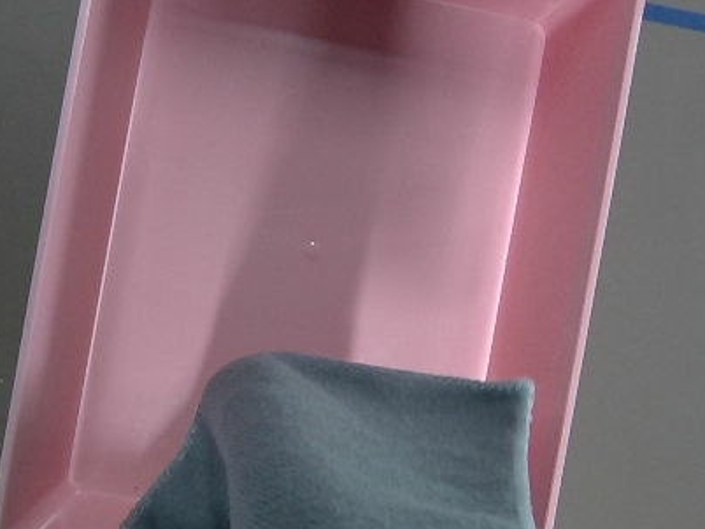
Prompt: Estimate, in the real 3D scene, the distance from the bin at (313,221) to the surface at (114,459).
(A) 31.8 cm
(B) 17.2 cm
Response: B

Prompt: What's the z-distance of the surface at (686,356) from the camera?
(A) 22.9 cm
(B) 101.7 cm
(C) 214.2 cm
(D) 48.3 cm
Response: D

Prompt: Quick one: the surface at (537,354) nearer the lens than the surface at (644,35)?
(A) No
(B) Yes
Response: B

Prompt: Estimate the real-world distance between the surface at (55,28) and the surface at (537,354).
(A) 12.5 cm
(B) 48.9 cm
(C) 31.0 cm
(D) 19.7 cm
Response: C

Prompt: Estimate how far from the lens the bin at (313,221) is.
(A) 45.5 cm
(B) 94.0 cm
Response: A

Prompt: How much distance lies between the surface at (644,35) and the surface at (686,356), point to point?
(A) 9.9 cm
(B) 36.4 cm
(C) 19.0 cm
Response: C

